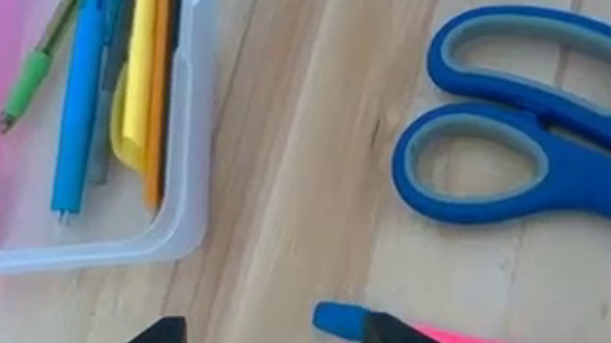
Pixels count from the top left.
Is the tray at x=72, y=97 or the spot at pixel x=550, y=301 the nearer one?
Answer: The spot at pixel x=550, y=301.
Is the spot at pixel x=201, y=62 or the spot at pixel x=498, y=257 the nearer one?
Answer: The spot at pixel x=498, y=257.
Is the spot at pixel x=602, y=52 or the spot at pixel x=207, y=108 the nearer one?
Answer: The spot at pixel x=602, y=52.
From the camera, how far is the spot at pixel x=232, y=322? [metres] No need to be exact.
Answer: 0.22 metres.
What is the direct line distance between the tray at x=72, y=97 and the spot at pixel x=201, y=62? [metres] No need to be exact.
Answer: 0.07 metres.
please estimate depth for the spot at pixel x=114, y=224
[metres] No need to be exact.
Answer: 0.25 metres.
